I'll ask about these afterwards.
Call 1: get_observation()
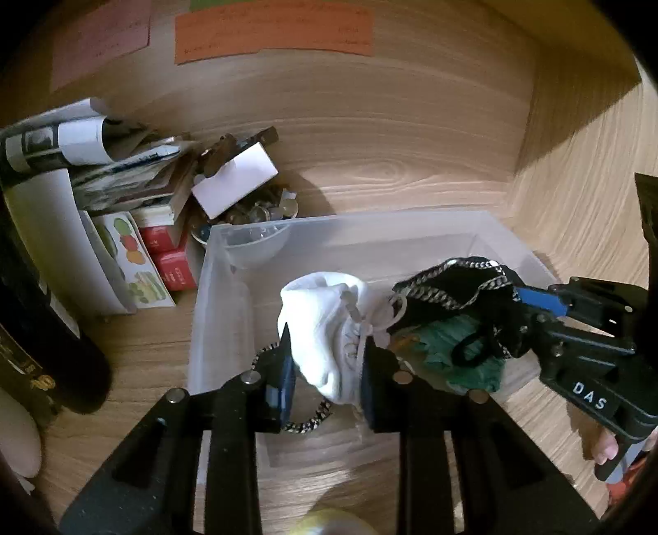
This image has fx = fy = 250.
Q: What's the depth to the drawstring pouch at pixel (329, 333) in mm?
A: About 91 mm from the camera.
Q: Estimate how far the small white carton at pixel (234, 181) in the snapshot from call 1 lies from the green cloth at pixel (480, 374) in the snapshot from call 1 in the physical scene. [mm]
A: The distance is about 235 mm.
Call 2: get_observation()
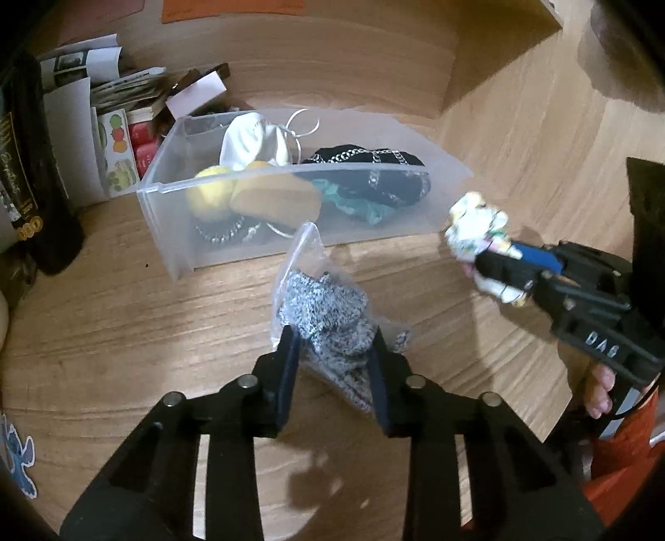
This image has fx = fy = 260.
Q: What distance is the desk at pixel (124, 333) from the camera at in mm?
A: Roughly 126 mm.
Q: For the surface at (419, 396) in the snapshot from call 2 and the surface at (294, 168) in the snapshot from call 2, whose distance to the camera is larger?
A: The surface at (294, 168) in the snapshot from call 2 is further.
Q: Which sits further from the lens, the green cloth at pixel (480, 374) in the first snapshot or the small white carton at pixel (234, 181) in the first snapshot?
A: The small white carton, it's more distant.
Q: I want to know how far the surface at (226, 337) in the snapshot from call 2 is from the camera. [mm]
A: It's 142 mm away.
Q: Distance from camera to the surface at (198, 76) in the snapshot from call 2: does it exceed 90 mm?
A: yes
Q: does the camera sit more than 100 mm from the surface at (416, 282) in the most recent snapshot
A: yes
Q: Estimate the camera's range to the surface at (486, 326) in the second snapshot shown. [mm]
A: Roughly 174 mm.
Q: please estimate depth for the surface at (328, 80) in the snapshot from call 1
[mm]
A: That's 215 mm.
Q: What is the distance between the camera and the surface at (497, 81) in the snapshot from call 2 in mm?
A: Looks like 286 mm.
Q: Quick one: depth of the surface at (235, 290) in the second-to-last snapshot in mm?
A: That's 184 mm.
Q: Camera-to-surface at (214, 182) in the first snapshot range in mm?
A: 186 mm or so.
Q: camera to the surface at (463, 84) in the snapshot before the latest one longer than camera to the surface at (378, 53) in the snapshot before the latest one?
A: yes
